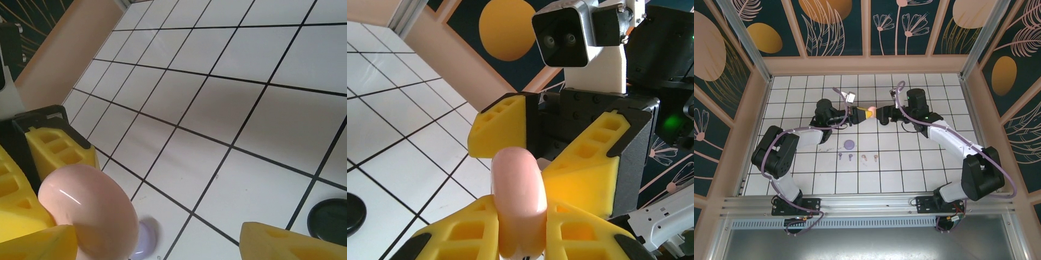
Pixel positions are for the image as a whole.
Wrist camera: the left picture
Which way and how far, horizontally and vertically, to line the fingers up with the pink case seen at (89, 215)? left: 2.5 cm, up: 1.1 cm
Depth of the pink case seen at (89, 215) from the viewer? about 8.8 cm
